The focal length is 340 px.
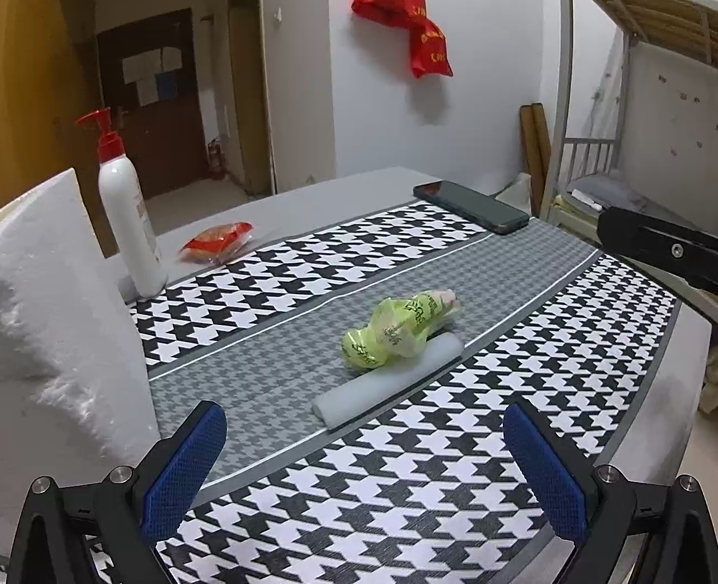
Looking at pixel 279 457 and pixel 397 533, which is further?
pixel 279 457

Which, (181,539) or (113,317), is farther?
(113,317)

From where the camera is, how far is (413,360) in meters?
0.21

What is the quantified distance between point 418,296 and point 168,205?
3.33 meters

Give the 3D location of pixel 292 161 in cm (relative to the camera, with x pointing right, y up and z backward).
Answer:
(-36.8, 72.0, -173.3)

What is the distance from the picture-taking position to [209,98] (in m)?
2.91

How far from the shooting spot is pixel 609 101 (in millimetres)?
1380

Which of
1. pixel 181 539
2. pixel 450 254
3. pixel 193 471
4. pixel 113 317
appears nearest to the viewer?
pixel 193 471

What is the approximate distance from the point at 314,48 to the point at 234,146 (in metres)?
1.81

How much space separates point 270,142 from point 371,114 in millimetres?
855

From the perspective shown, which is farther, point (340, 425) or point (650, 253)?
point (340, 425)

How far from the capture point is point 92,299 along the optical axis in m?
0.15

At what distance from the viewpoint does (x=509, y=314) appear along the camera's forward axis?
26.2cm

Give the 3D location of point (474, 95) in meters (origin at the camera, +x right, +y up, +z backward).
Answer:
(0.616, 1.065, -1.507)

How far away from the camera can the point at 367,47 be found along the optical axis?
1108 mm

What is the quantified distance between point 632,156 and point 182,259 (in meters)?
2.28

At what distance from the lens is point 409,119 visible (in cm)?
139.8

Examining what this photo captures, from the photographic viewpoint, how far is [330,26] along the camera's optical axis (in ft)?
3.25

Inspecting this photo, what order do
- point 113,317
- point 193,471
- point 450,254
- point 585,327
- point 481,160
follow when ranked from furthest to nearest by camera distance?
point 481,160 → point 450,254 → point 585,327 → point 113,317 → point 193,471

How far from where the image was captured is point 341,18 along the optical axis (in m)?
0.99

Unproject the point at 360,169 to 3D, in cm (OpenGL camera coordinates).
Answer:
(0.7, 54.0, -141.1)

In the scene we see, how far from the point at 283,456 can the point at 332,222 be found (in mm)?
301

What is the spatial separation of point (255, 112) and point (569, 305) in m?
2.70
